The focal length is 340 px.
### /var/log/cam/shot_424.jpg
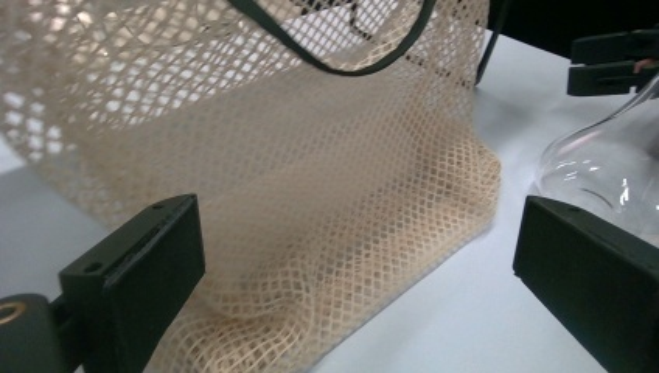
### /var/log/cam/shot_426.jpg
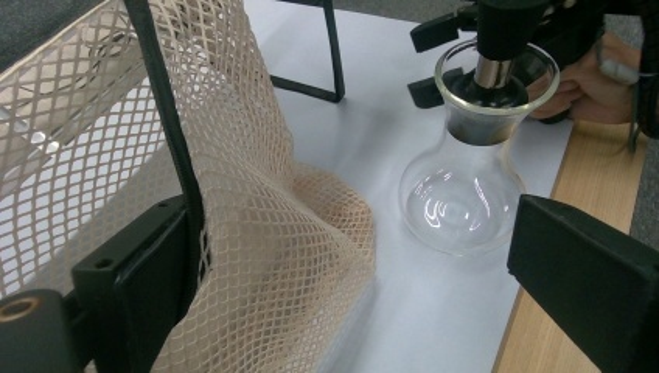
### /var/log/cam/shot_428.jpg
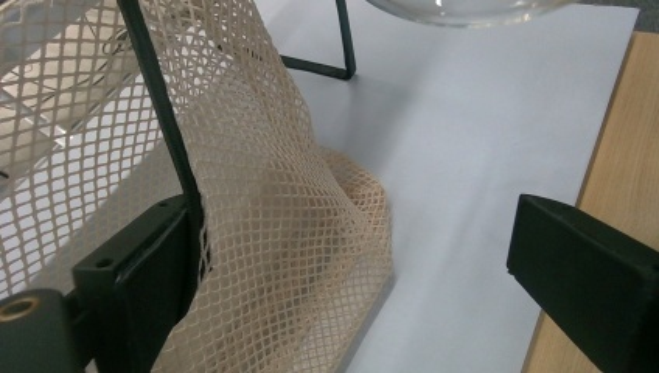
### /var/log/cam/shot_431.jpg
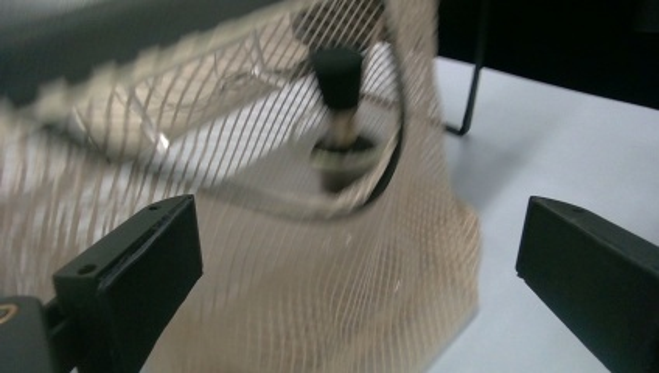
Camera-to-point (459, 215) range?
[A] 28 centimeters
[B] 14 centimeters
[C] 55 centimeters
A

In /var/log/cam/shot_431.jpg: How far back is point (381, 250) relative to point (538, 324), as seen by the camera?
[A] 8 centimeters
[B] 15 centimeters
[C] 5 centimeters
C

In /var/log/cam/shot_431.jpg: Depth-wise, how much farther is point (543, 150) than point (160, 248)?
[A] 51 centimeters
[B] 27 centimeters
B

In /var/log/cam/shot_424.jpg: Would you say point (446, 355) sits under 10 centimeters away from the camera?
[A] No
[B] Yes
A

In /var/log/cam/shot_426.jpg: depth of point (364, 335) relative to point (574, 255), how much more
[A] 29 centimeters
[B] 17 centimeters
B

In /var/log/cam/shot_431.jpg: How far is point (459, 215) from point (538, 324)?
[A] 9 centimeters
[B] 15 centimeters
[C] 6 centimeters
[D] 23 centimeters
A

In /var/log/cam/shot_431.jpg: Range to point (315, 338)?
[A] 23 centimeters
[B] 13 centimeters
A

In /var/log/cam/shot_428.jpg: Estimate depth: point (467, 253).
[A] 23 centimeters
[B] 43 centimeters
A

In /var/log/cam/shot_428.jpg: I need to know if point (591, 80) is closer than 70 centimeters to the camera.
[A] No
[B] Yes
B

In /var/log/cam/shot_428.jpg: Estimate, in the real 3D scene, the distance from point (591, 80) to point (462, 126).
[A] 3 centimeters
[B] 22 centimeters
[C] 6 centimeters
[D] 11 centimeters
D

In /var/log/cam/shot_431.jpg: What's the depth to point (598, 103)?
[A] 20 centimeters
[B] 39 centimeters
B

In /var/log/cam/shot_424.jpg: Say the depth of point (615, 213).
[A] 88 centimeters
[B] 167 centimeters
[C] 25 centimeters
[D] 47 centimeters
C

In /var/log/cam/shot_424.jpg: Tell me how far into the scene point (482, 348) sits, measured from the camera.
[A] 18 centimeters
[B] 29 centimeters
A

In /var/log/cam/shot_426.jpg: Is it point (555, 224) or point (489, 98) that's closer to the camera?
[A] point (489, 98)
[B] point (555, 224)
B

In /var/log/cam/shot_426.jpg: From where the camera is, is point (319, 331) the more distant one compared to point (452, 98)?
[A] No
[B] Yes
B

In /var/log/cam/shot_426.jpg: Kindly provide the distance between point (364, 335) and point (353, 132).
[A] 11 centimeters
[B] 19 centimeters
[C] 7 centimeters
B

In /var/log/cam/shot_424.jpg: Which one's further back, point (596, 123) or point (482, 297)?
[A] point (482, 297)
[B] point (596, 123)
B

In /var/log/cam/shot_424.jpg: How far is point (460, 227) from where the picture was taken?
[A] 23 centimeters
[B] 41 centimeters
A

